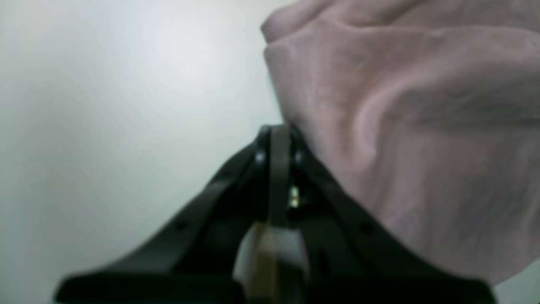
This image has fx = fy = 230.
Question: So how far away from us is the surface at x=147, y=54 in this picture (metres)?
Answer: Approximately 0.10 m

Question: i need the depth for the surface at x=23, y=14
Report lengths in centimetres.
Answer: Approximately 9 cm

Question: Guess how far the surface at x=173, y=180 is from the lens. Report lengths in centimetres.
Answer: Approximately 10 cm

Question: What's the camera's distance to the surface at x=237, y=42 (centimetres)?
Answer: Approximately 10 cm

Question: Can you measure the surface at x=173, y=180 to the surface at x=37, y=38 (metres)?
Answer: Approximately 0.08 m

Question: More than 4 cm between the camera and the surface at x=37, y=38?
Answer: Yep

